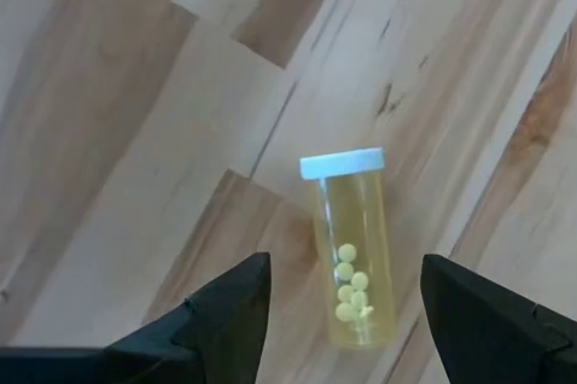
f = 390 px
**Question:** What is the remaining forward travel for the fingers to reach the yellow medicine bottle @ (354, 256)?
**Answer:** It's 1.1 inches.

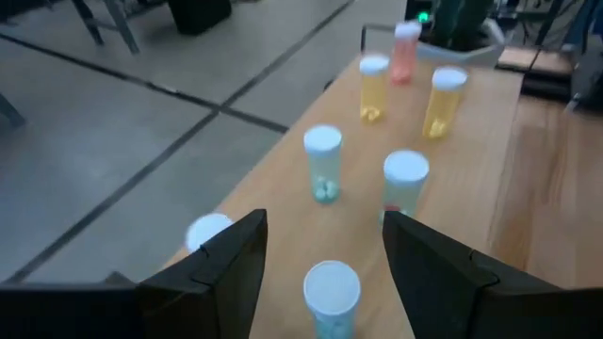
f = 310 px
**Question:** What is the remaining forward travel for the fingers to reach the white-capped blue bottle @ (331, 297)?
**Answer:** It's 1.0 inches.

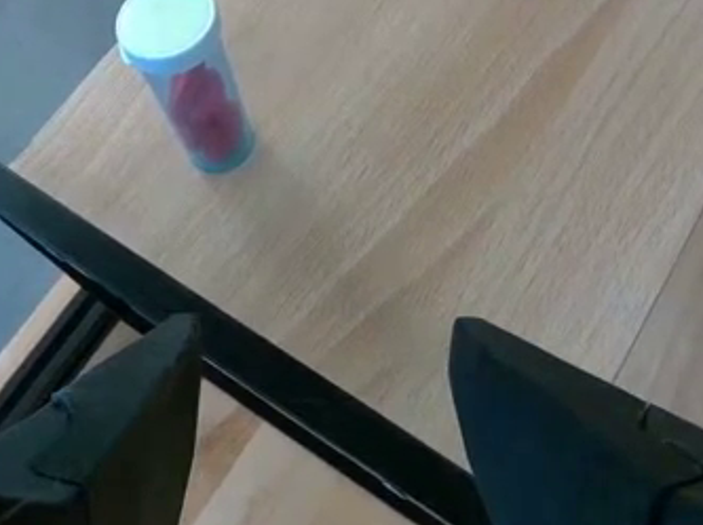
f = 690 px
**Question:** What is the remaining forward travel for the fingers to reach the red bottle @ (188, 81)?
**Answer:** It's 3.3 inches.

